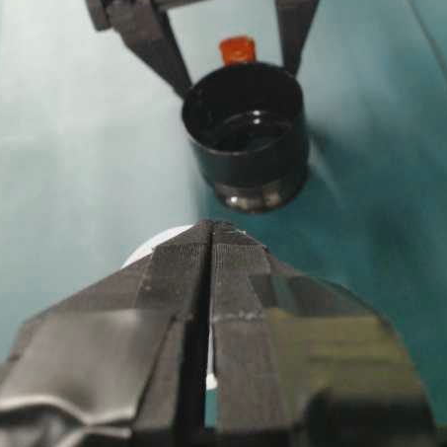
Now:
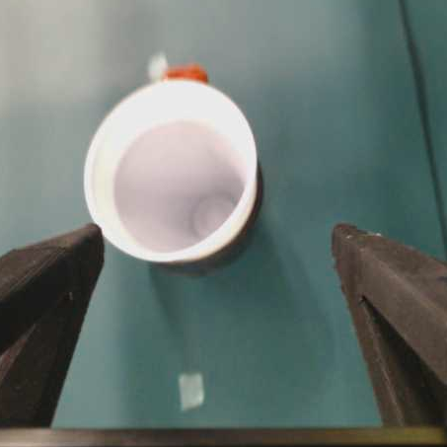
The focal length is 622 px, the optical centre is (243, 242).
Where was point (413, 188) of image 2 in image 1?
[444, 114]
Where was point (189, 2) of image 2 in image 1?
[237, 24]
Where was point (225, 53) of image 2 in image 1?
[269, 51]
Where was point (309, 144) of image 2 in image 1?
[346, 98]
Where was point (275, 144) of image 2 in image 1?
[317, 103]
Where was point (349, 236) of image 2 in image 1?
on the gripper
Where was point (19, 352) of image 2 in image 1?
on the gripper
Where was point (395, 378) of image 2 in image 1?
on the gripper
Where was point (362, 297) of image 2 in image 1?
on the gripper
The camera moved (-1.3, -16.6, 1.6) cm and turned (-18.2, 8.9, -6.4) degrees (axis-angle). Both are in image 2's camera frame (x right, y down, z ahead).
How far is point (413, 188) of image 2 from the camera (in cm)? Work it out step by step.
In image 1: (444, 114)
Lens distortion: small
With the camera's turn undone = (444, 114) rotated by (18.2, -8.9, 6.4) degrees = (384, -83)
Shift in y = -83 - 188 = -271 px
Pixels from centre = -83 - 242 = -325 px
Depth = (focal length * move down - pixels from centre * move ahead) / shift = (622 * (-16.6) - (-325) * 1.6) / (-271) = (-10325.2 - (-520)) / (-271) = -9805.2 / (-271) = 36.2 cm
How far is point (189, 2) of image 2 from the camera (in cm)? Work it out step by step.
In image 1: (237, 24)
Lens distortion: small
With the camera's turn undone = (237, 24) rotated by (18.2, -8.9, 6.4) degrees = (170, -245)
Shift in y = -245 - 2 = -247 px
Pixels from centre = -245 - 242 = -487 px
Depth = (focal length * move down - pixels from centre * move ahead) / shift = (622 * (-16.6) - (-487) * 1.6) / (-247) = (-10325.2 - (-779.2)) / (-247) = -9546 / (-247) = 38.6 cm
